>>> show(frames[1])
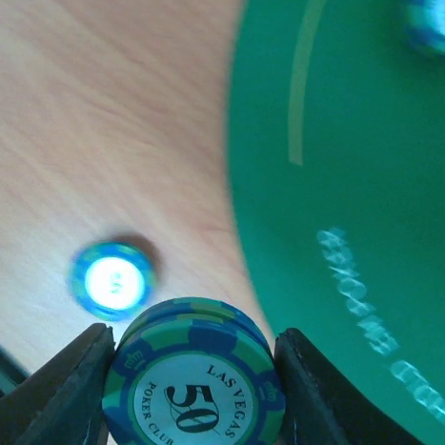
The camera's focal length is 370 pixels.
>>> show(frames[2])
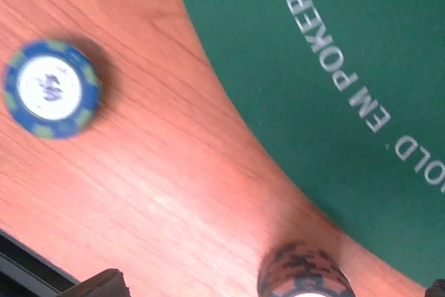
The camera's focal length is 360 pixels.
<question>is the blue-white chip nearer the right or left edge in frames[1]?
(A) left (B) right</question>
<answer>A</answer>
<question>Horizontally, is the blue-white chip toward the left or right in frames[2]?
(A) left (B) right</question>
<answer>A</answer>
